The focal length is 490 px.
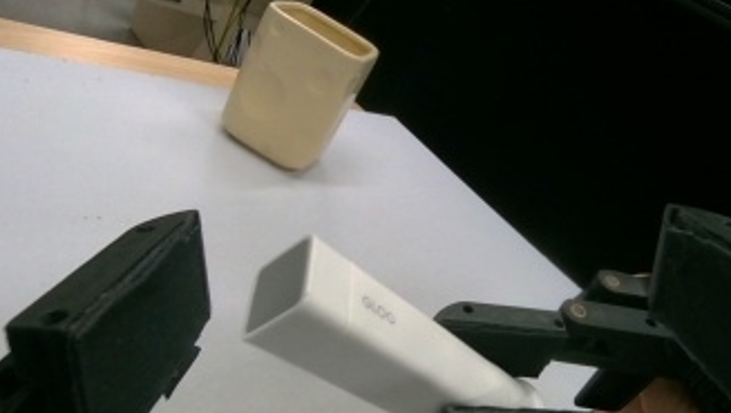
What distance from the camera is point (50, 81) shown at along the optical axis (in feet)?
1.09

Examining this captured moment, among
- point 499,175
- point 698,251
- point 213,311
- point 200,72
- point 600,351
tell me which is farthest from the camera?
point 499,175

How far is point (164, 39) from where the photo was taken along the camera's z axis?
69.60 inches

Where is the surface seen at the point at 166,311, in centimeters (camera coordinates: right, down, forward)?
(-3.1, 1.6, 7.6)

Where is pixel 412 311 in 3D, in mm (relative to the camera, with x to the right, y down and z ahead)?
(11, 25, 114)

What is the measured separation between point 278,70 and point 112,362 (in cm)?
31.6

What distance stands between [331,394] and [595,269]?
3.290 ft

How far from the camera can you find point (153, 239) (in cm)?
7.8

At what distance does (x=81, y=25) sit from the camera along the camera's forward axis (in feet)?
5.86

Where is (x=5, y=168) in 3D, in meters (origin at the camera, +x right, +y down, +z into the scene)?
(-0.186, -0.020, 0.254)

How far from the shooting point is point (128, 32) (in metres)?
1.94

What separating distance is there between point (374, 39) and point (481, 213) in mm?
1096

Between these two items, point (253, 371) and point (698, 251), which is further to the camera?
point (253, 371)

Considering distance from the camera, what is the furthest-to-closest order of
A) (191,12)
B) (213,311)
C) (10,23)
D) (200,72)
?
(191,12), (200,72), (10,23), (213,311)

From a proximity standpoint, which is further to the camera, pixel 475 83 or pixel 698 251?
pixel 475 83

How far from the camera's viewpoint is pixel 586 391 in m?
0.17

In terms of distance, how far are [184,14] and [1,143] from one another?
4.688ft

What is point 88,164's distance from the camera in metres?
0.29

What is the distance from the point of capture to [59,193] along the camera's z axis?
0.26 m

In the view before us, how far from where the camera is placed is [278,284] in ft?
0.33

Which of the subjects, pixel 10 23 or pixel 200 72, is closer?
pixel 10 23

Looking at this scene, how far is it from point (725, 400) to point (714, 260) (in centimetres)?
9.8

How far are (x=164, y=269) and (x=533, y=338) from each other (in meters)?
0.10
